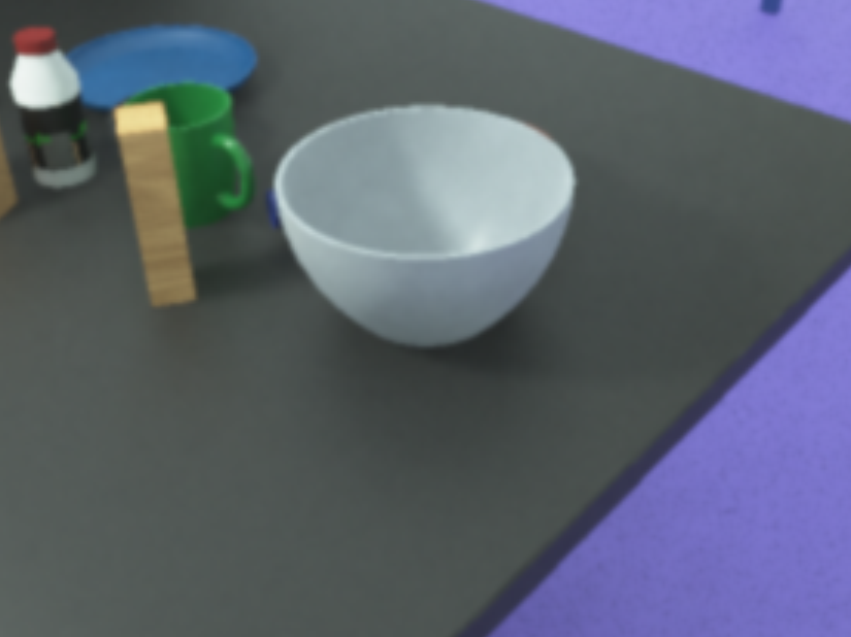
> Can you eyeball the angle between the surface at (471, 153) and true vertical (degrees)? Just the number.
14
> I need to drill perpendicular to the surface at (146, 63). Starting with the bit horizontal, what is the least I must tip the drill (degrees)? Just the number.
89
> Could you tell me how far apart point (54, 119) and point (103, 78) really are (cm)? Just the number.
20.3
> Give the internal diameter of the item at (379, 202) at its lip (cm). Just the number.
19.1
